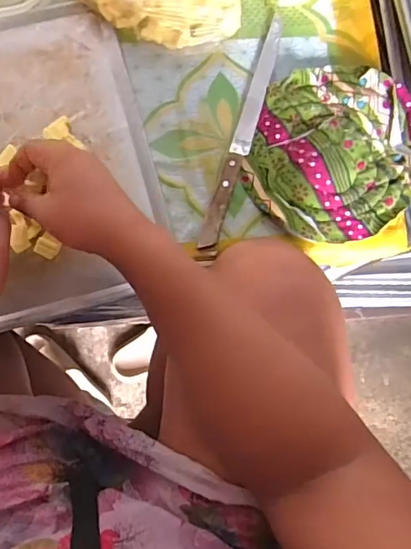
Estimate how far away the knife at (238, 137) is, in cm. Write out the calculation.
Opposite edges: (279, 19), (203, 260)
Real size parallel to the image plane ≈ 26.0 cm
Apparent size = √((279 - 203)² + (260 - 19)²) = 253 px
Focal length ≈ 480 px
Depth = focal length · real size / apparent size = 480 · 26.0 / 253 = 49.3 cm
